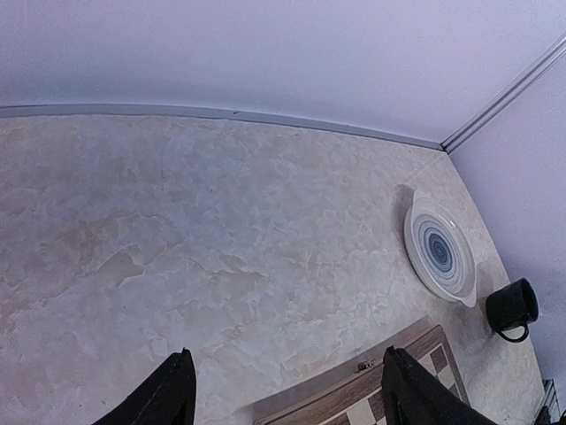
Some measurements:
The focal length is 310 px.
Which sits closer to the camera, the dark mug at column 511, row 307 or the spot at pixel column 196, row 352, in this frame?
the spot at pixel column 196, row 352
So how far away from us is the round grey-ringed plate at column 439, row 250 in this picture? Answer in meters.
0.489m
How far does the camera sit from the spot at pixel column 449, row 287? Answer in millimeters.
453mm
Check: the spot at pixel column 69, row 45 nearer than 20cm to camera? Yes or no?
no
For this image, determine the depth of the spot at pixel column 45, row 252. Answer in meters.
0.222m
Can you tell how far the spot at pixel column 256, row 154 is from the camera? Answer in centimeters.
40.5cm
